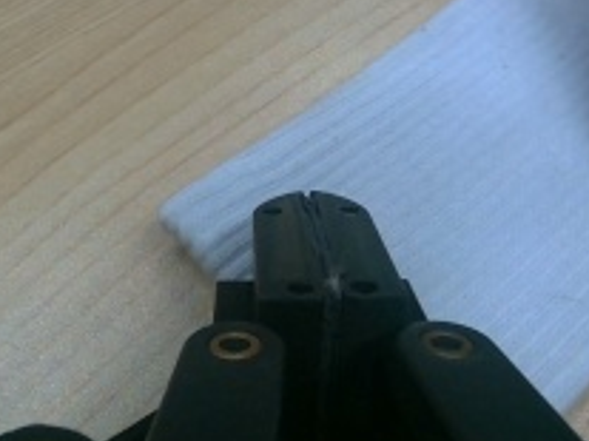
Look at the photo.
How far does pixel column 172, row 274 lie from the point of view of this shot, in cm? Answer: 11.4 centimetres
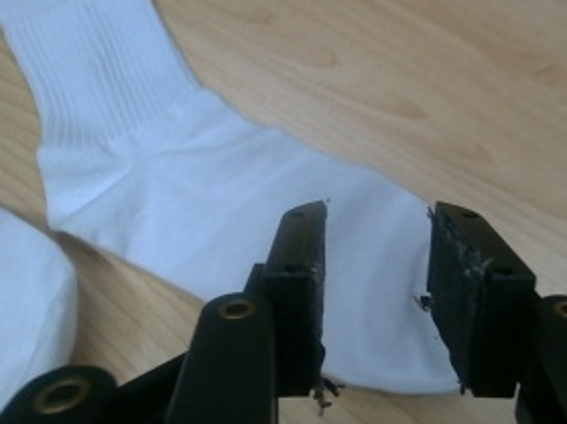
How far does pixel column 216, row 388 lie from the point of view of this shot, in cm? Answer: 5.6 centimetres
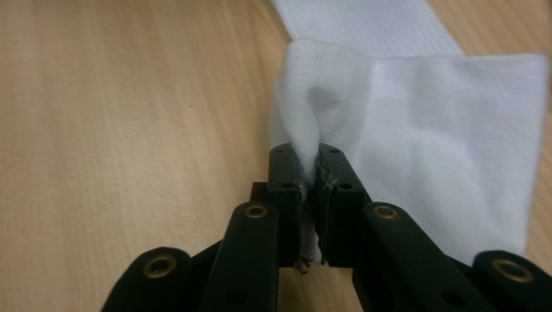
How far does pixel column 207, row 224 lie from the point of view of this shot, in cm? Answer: 10.8 centimetres
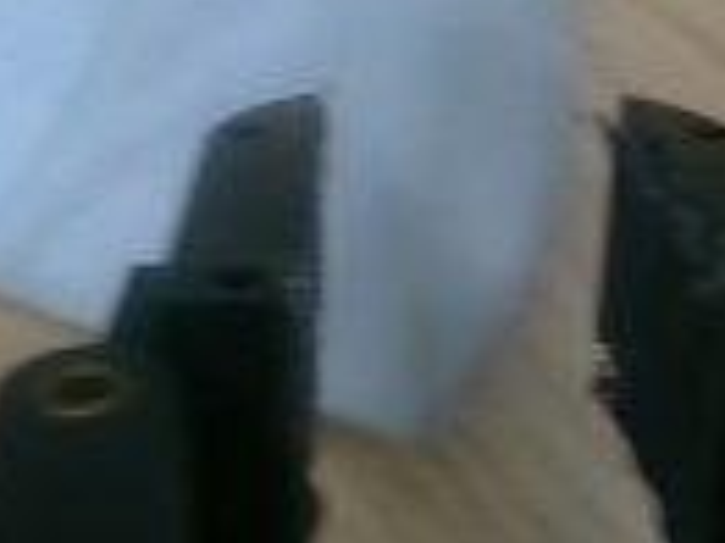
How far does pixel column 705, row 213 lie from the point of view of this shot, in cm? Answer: 8.3 centimetres
